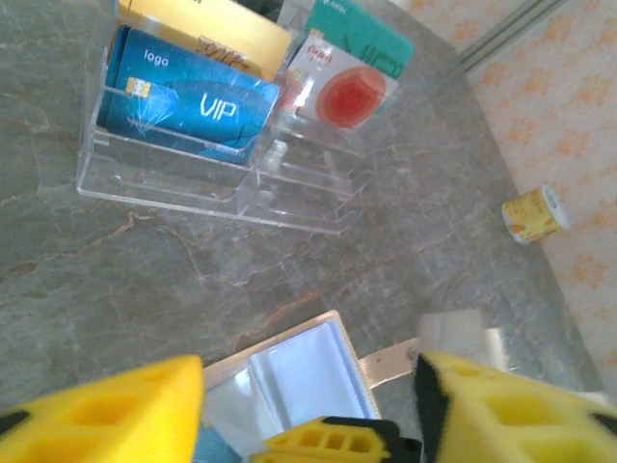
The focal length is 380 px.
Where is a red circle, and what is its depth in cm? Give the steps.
Pixel: (352, 95)
Endpoints: (326, 121), (377, 70)
Size in pixels = sqrt((377 - 326)^2 + (121 - 70)^2) = 72 px
Actual size: about 4.9 cm
Depth = focal length * actual size / size in pixels = 380 * 4.9 / 72 = 25.9 cm
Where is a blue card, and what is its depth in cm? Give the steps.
Pixel: (183, 92)
Endpoints: (108, 74), (257, 134)
Size in pixels = sqrt((257 - 108)^2 + (134 - 74)^2) = 161 px
Actual size: about 8.7 cm
Depth = focal length * actual size / size in pixels = 380 * 8.7 / 161 = 20.5 cm
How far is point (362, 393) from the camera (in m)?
0.261
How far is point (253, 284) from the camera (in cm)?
25.1
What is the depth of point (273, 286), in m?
0.260
